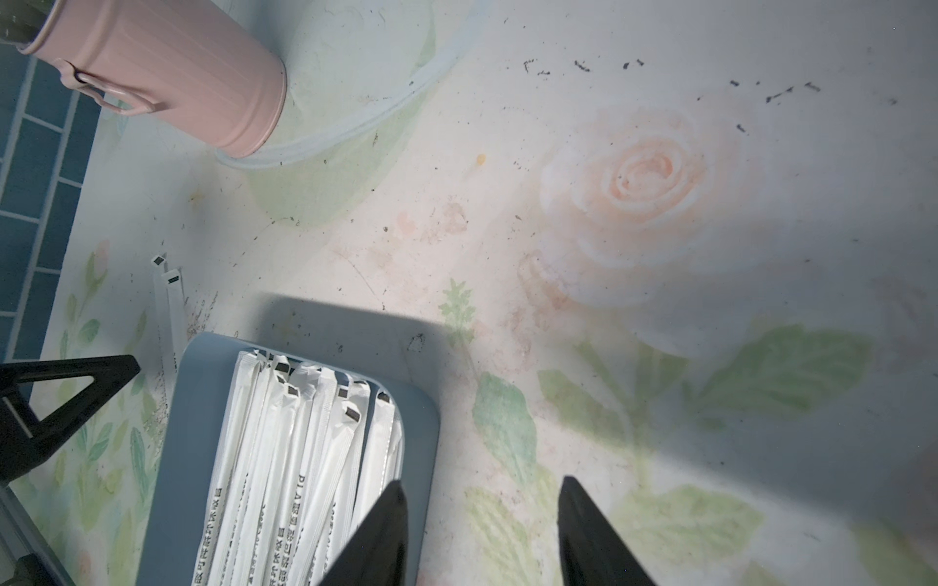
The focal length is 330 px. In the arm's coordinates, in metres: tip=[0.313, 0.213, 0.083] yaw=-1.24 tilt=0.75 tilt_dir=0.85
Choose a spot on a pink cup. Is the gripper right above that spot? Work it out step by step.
Pink cup: pixel (164, 53)
Spot straight below the gripper: (538, 440)
Offset right in the image ≈ -0.220 m
Offset up in the image ≈ 0.216 m
Image right, in the arm's axes = (cos(yaw), sin(yaw)) = (cos(-1.24), sin(-1.24)) = (0.325, -0.946)
Image up, in the arm's axes = (-sin(yaw), cos(yaw)) = (0.946, 0.325)
Move = offset right × image right + offset up × image up = -0.220 × (0.325, -0.946) + 0.216 × (0.946, 0.325) = (0.133, 0.278) m
Target = tip + move = (0.313, 0.213) + (0.133, 0.278) = (0.446, 0.491) m
Length of the move = √(0.133² + 0.278²) = 0.308 m
Lined up (within 0.02 m)? 0.308 ≥ 0.02, so no
